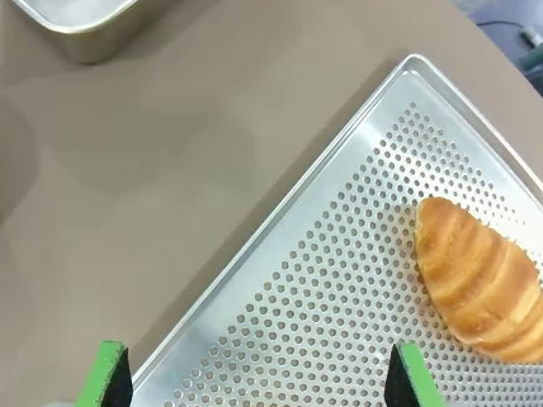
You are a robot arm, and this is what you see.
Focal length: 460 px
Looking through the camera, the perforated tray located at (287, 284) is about 268 millimeters away.
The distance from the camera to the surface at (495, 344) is 258 millimeters.
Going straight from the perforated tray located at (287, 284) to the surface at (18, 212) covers 165 millimeters.
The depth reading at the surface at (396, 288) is 284 millimeters.
